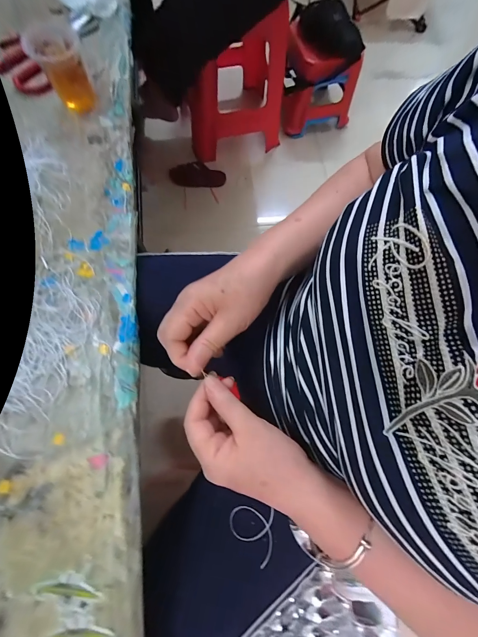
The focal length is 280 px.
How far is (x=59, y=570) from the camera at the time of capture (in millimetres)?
262

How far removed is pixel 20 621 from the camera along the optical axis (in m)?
0.251

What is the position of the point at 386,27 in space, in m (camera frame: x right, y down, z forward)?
(0.705, -1.391, 1.334)

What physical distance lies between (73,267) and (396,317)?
34.9cm

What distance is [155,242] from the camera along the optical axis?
3.559 feet

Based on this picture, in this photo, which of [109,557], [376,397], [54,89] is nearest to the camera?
[376,397]

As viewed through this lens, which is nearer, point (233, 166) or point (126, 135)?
point (126, 135)

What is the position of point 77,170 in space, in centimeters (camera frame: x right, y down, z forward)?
(-22.0, -20.2, 38.1)

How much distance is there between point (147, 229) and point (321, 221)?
3.071 ft

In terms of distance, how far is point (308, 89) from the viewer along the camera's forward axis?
1039mm

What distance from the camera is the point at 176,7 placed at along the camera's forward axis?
0.826 m

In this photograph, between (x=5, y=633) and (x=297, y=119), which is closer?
(x=5, y=633)

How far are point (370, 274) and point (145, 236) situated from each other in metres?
1.034

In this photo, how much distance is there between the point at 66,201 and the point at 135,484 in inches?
13.97

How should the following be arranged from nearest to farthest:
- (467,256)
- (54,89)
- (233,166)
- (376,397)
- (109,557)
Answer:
(467,256), (376,397), (109,557), (54,89), (233,166)

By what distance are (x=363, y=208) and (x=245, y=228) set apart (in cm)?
96.3

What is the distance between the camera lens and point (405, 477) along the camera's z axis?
6.25 inches

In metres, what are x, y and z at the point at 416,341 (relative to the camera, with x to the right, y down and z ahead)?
(0.104, 0.014, 0.164)

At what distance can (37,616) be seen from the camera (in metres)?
0.253

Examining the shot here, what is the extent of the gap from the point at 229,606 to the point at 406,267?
16.77 inches

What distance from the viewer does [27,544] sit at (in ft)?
0.875

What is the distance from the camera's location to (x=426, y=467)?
15.0 cm

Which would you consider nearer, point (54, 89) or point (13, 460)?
point (13, 460)
